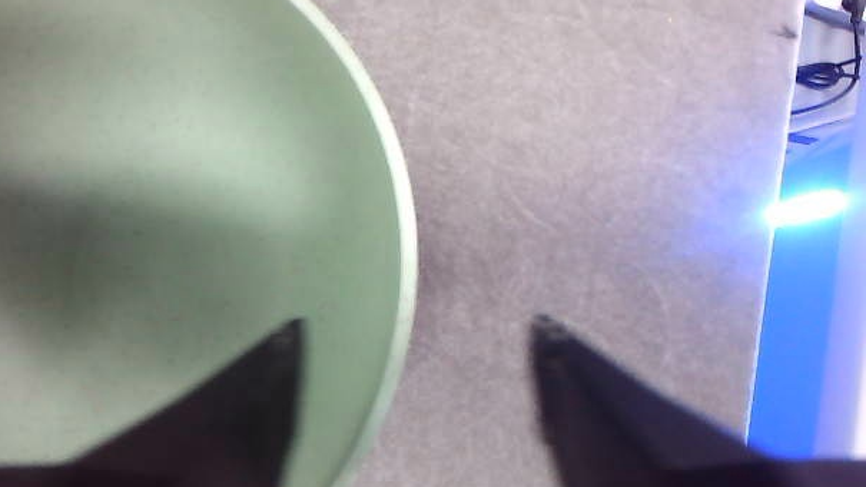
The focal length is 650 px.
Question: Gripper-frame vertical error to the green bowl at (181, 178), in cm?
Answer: 0.5cm up

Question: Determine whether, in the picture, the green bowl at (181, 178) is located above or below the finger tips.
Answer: above

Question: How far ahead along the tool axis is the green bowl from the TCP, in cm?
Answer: approximately 9.1cm

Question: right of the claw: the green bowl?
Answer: no

